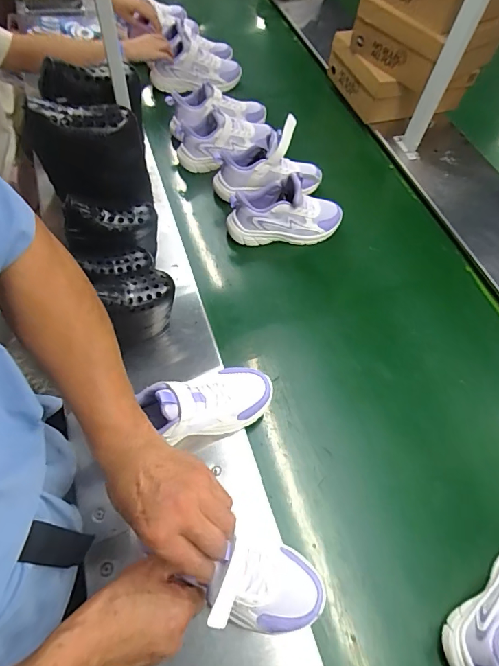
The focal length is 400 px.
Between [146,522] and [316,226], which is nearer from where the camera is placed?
[146,522]

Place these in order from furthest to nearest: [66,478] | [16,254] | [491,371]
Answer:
1. [491,371]
2. [66,478]
3. [16,254]

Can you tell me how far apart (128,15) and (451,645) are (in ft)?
4.534

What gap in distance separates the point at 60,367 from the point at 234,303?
16.73 inches

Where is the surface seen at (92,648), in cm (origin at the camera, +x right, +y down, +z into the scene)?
(-12.7, 25.6, 35.9)

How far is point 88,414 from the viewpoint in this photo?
0.372m

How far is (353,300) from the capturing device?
2.530 feet

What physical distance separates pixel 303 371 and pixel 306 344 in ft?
0.174

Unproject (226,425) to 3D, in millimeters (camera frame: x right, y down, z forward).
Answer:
(-30, 124, 571)

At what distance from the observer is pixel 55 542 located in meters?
0.405

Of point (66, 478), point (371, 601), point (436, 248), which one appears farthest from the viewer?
point (436, 248)

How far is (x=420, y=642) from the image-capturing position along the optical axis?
0.538 m

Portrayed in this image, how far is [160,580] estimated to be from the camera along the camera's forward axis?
408 millimetres

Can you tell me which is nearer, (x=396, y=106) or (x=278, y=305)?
(x=278, y=305)

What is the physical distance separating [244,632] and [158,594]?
0.564 ft

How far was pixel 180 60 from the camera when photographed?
98.2 centimetres

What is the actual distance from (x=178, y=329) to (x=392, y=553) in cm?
46.9

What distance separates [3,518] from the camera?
31.9 centimetres

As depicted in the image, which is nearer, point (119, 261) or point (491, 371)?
point (119, 261)

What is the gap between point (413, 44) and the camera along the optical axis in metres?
0.806

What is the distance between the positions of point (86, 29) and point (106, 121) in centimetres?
74.7

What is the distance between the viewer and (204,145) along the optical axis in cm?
85.1

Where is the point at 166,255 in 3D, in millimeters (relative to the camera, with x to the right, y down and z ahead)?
(-154, -152, 760)
